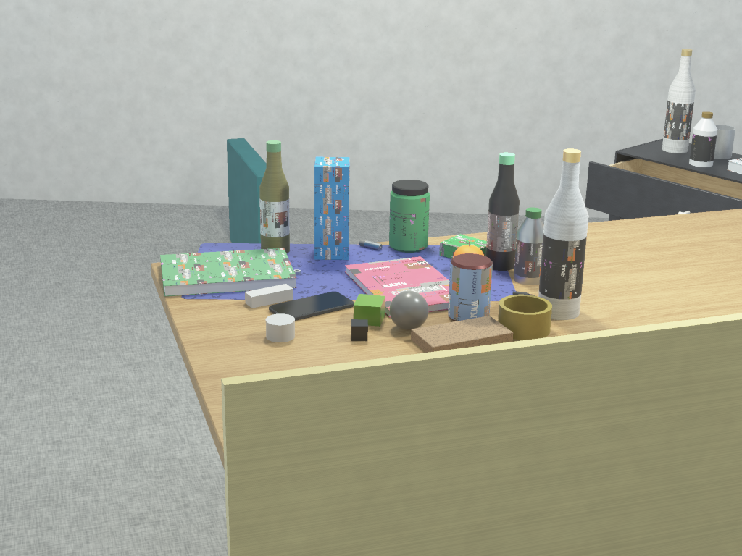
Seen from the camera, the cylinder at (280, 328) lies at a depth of 182 cm.
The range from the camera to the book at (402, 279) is 207 cm.
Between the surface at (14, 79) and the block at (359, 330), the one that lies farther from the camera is the surface at (14, 79).
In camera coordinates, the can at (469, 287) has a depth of 189 cm.
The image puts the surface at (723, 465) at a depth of 169 cm.
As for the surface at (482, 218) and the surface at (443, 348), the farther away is the surface at (482, 218).
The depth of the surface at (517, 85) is 486 cm.
